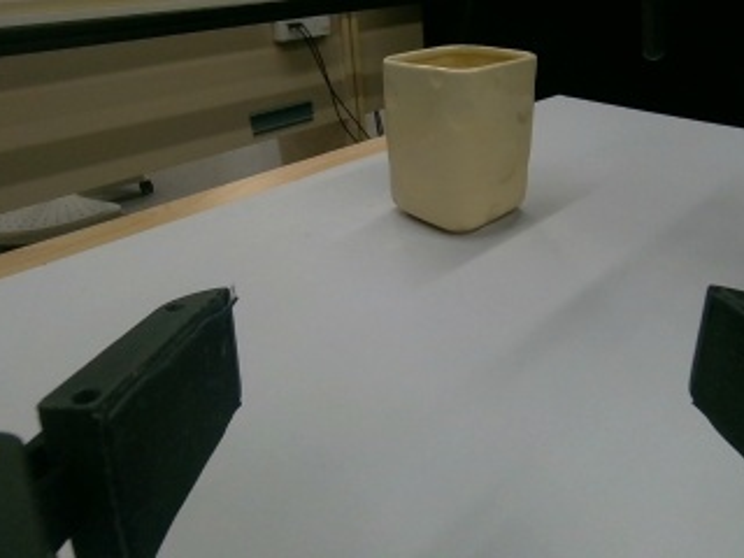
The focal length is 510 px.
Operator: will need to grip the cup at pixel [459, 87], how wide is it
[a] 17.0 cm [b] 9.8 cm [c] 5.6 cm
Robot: b
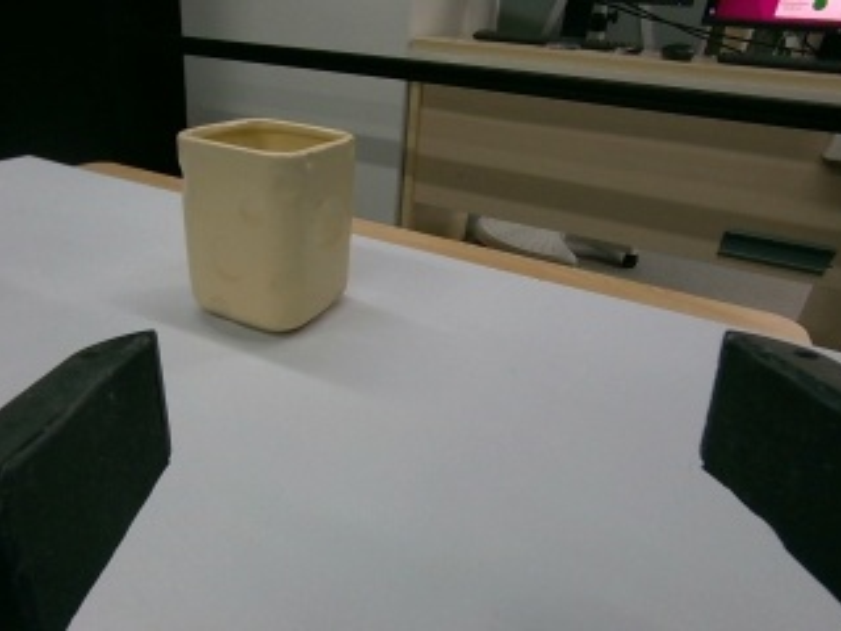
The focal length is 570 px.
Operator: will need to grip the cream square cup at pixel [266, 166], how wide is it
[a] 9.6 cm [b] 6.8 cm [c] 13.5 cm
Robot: a
